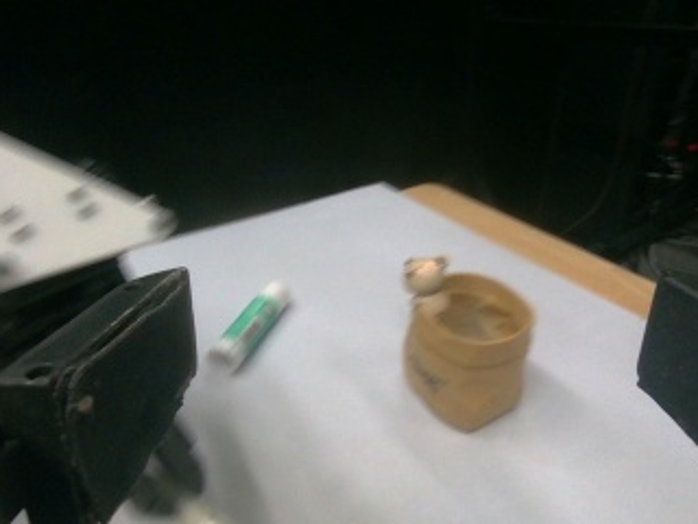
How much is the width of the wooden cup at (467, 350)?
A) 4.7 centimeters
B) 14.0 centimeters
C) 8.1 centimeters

C

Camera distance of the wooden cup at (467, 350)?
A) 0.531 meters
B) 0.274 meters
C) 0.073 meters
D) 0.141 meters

B

